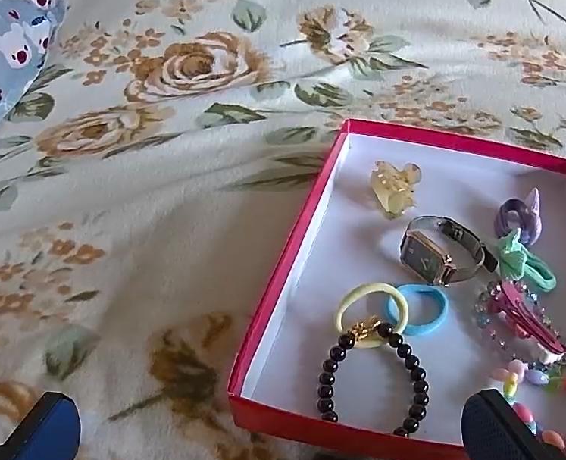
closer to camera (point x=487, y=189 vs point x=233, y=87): point x=487, y=189
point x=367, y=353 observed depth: 252 millimetres
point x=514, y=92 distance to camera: 555 millimetres
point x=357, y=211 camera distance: 356 millimetres
